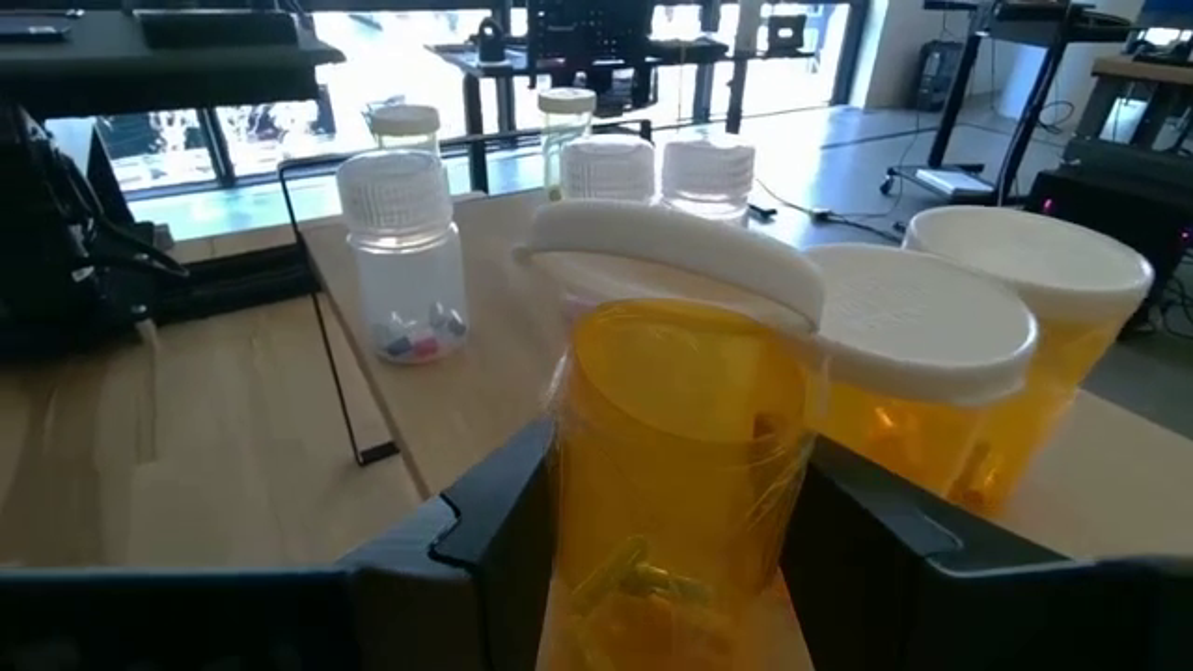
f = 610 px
Suppose the image is mirrored across its vertical midline. Is the bottle at pixel <403, 233> then left or right of centre? -> right
Tap the bottle at pixel <403, 233> on its right side, camera view. Does the bottle at pixel <403, 233> end up farther or closer, relative to the white cap at pixel <925, 327>? -> farther
If air were blown at the white cap at pixel <925, 327> from the outside inward toward the photo's middle, which way would the white cap at pixel <925, 327> be pushed, left or right? -> left
